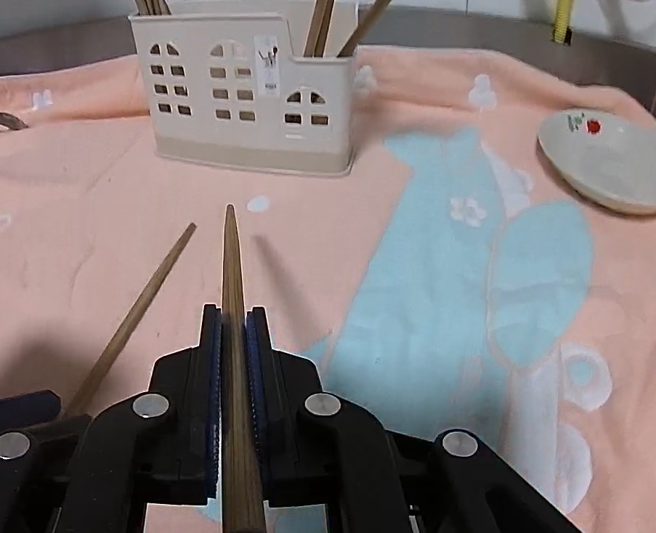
- How much farther from the viewer is pixel <365, 290> than pixel <549, 369>? Round it. Reply in plain English.
- 5 cm.
- How far into the scene is pixel <423, 104>, counting from the camera? Round it. Reply in plain English.
- About 49 cm.
- Say the depth of pixel <105, 190>. Round it. Reply in plain English.
- Around 36 cm.
- Depth estimate for pixel <478, 127>, please. Round it. Reply in plain English.
- Depth: 47 cm.
- Figure out whether pixel <387, 275> or pixel <373, 58> is nearer the camera. Reply in plain English.
- Pretty sure it's pixel <387, 275>.
- dist pixel <387, 275> to pixel <105, 190>? Round it. Reply in plain English.
- roughly 26 cm
